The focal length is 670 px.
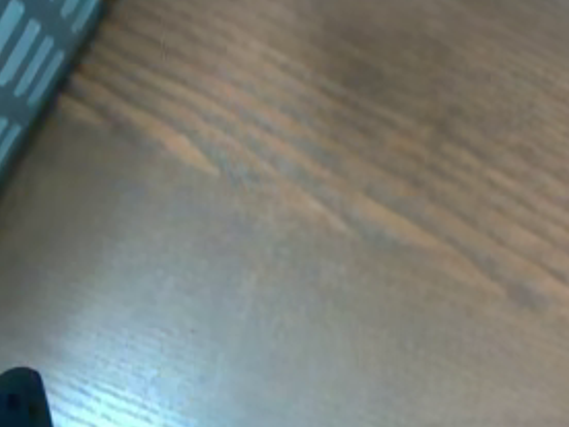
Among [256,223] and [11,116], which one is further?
[256,223]

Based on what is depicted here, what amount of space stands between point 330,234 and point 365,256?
0.071 ft

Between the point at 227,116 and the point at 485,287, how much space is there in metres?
0.16

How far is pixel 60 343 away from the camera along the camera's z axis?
339 mm

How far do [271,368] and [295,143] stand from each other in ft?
0.37

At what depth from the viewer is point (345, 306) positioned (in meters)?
0.34

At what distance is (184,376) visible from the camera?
340 millimetres

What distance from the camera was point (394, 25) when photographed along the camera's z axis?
352 mm

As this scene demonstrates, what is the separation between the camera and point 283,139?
1.139 ft

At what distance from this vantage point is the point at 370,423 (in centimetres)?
34.2

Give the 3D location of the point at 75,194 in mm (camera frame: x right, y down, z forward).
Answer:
(-101, -10, 343)

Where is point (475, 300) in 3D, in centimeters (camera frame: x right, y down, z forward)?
(10.1, 4.5, 34.6)

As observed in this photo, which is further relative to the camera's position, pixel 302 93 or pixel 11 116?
pixel 302 93

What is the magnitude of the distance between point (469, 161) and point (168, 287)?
168 millimetres

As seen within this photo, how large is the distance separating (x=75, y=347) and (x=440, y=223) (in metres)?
0.19

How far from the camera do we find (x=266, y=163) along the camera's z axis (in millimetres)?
346

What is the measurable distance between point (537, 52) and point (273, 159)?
0.16 m

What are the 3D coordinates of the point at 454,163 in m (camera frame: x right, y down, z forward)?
(0.091, -0.026, 0.349)

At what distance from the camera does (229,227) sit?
1.130 feet

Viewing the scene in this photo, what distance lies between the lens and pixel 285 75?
34.9cm

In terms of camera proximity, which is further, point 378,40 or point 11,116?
point 378,40
